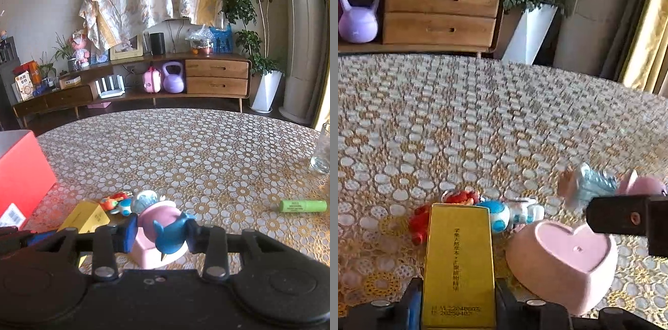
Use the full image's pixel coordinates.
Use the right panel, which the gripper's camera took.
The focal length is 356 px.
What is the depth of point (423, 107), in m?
0.350
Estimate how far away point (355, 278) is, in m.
0.193
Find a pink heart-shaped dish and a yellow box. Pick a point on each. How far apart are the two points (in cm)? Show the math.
Pink heart-shaped dish: at (561, 260), depth ≈ 19.3 cm
Yellow box: at (459, 279), depth ≈ 14.1 cm
Difference across the image ≈ 5.8 cm
Depth difference = 19.3 - 14.1 = 5.2 cm
Distance = √(difference across the image² + depth difference²) = √(5.8² + 5.2²) = 7.8 cm
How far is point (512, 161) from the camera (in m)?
0.301
